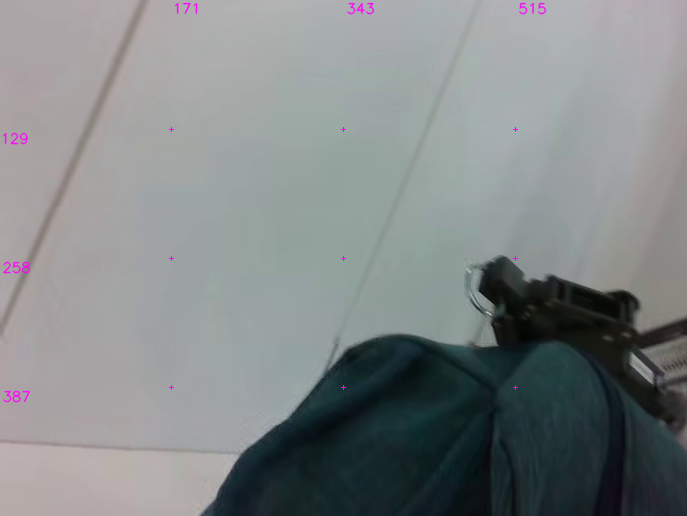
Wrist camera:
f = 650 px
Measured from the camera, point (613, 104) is 108.4 centimeters away.
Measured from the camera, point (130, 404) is 54.5 centimeters away.
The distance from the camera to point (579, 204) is 111.6 centimeters.
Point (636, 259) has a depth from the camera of 145.6 centimeters.
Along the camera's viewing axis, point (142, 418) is 55.8 centimeters out.
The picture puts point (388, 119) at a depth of 67.0 centimeters.
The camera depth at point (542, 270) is 109.4 centimeters.
